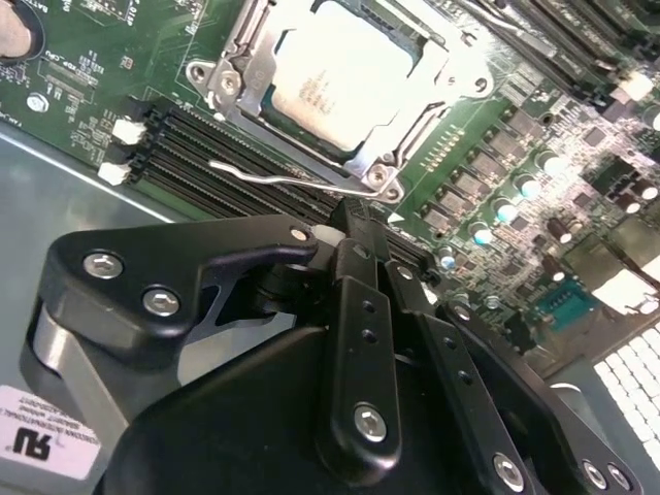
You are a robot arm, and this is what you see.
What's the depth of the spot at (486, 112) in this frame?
163 millimetres
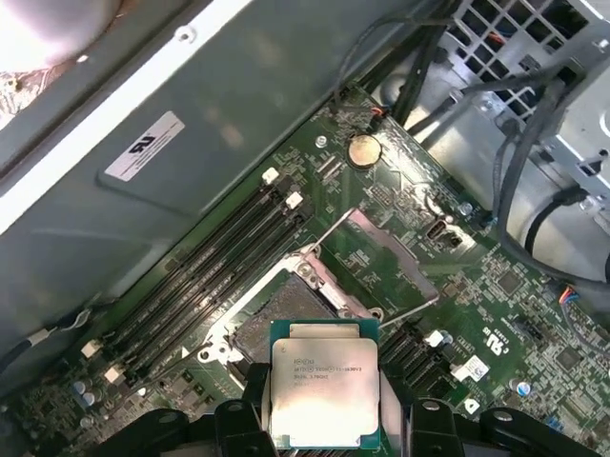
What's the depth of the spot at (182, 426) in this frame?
104 millimetres
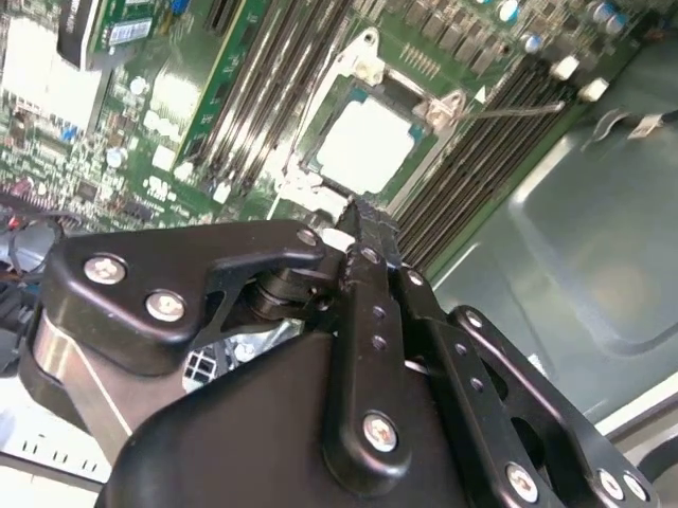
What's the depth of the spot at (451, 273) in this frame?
275 millimetres
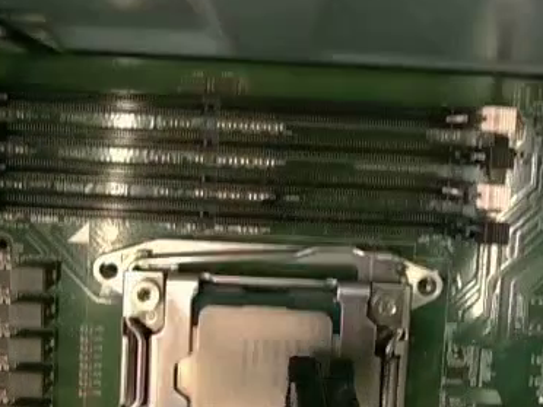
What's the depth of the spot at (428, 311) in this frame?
175 millimetres
